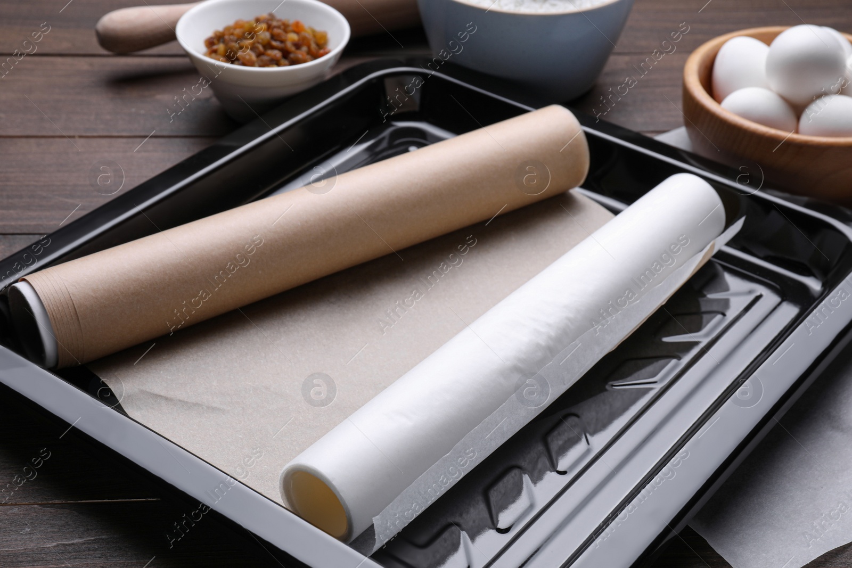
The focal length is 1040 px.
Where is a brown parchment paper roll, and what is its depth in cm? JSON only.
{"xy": [306, 233], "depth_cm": 58.4}
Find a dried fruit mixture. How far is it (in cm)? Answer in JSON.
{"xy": [267, 42], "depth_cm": 73.2}
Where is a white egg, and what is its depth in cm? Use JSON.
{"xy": [804, 63], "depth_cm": 66.6}
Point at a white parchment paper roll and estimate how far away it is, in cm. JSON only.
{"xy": [502, 368], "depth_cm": 51.8}
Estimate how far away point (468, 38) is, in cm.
73.3
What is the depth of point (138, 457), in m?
0.470
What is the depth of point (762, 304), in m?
0.594
